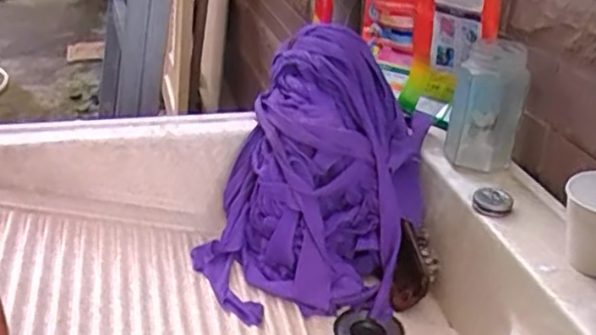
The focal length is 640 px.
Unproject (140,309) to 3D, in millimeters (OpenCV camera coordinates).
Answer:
(-133, 120, 538)

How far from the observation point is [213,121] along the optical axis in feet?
2.25

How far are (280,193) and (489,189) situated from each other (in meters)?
0.19

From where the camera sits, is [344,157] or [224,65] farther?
[224,65]

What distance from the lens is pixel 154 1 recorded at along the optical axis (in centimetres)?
112.3

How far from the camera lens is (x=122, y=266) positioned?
1.906 ft

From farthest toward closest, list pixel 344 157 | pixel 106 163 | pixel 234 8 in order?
pixel 234 8 > pixel 106 163 > pixel 344 157

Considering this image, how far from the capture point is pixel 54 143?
62.4cm

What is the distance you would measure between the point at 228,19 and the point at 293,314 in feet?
6.02

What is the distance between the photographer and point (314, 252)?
59.9 centimetres

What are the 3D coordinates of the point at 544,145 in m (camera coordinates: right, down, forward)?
(0.232, -0.020, 0.605)

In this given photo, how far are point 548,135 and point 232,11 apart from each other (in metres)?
1.76

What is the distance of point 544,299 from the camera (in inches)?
18.59

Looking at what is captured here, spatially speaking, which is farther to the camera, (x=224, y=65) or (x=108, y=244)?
(x=224, y=65)

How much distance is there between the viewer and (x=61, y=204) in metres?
0.64

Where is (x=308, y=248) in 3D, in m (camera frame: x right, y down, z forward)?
(0.009, 0.075, 0.594)

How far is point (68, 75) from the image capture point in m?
2.74

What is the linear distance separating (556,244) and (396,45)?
0.31m

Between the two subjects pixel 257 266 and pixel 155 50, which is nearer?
pixel 257 266

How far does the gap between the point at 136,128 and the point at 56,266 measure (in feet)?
0.57

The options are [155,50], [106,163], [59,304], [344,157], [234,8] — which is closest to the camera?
[59,304]

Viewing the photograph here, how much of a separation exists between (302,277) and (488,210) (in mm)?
181

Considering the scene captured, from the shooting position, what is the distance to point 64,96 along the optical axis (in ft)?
8.62
